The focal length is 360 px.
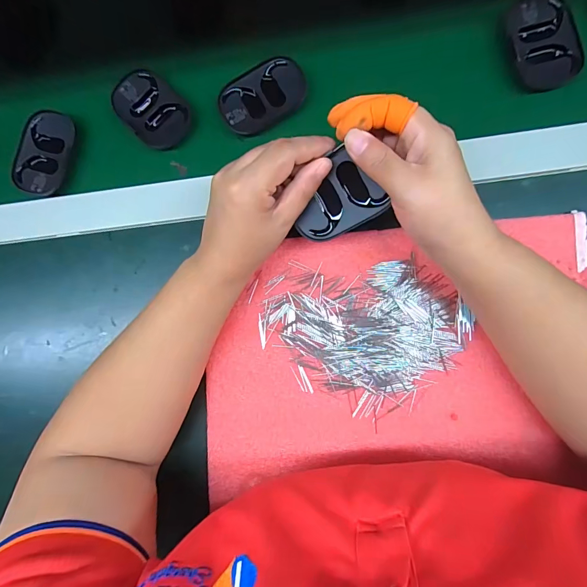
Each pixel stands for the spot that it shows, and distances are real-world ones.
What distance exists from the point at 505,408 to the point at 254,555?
0.780ft

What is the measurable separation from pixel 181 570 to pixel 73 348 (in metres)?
0.249

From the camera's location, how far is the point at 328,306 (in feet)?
1.088

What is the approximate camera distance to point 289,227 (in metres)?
0.288

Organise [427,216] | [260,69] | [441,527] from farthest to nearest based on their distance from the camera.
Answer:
1. [260,69]
2. [427,216]
3. [441,527]

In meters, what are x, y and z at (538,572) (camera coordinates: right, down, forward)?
(0.114, 0.130, 0.169)

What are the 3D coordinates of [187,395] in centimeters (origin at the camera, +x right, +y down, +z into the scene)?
(-9.5, 9.2, 32.6)

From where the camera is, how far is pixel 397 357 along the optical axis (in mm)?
323

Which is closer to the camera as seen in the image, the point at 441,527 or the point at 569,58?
the point at 441,527

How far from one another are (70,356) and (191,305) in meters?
0.174

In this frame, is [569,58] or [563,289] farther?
[569,58]

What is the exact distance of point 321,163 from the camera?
0.876 ft

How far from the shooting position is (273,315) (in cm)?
33.6

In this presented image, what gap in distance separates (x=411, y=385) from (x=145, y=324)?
0.761ft

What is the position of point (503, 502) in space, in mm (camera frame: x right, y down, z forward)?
(122, 122, 211)

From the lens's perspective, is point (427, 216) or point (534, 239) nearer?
point (427, 216)

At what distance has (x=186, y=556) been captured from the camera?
0.688 ft

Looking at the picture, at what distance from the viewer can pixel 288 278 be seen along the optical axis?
1.105ft

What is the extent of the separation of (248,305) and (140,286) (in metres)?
0.114

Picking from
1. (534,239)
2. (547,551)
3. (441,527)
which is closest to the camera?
(547,551)

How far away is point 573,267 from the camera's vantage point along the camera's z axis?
1.031ft

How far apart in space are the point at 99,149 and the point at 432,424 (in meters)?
0.427

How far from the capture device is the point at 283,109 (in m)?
0.357
